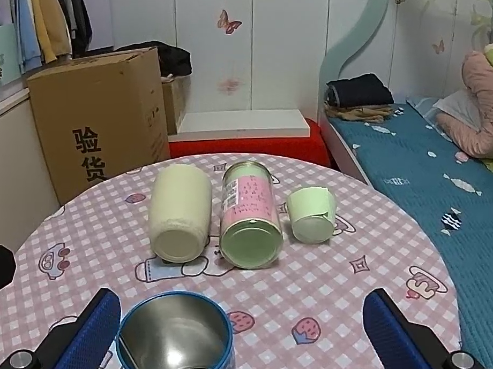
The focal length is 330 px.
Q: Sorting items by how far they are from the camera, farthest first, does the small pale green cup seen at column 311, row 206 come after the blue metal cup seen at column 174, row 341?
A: no
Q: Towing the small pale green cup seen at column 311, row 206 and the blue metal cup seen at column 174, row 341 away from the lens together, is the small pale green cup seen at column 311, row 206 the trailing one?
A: no
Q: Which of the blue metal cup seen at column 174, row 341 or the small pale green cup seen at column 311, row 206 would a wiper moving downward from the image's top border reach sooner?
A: the small pale green cup
